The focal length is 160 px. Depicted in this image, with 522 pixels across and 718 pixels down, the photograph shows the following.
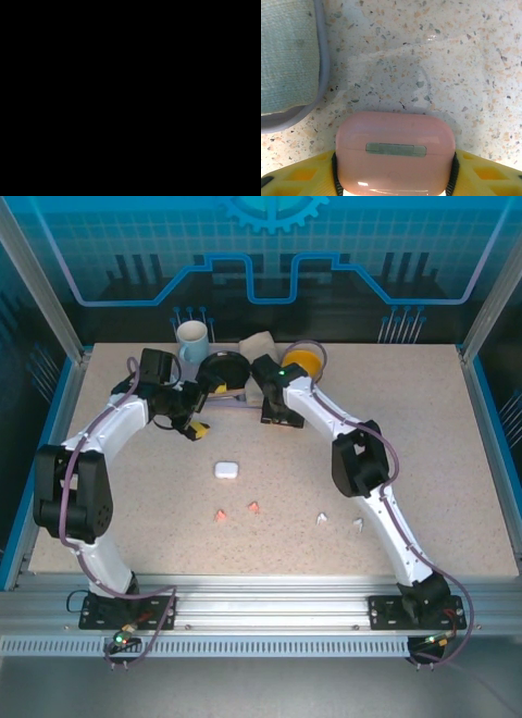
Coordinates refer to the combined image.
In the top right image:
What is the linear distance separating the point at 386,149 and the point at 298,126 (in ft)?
0.186

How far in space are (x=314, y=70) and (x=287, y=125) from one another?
0.106ft

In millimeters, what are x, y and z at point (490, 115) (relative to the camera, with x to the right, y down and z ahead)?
(57, 9, 92)

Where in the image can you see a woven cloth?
(289, 53)

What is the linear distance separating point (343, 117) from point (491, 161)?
7.8 cm

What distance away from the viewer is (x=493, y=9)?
0.273 feet

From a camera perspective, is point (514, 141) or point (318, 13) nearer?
point (318, 13)

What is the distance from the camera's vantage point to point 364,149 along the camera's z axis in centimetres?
7.3

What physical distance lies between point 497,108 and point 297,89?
0.334 feet

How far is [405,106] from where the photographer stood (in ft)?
0.298

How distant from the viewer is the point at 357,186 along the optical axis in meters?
0.075

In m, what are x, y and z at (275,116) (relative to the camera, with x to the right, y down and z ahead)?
(-0.057, 0.008, 0.077)

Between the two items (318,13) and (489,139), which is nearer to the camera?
(318,13)

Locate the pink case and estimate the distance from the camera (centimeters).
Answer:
(393, 153), 7.2 centimeters

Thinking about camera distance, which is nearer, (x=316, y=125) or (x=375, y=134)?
(x=375, y=134)

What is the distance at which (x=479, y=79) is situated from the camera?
0.089 meters

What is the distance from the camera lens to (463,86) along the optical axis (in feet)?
0.293

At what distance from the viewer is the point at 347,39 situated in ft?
0.280

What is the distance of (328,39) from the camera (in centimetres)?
8.5
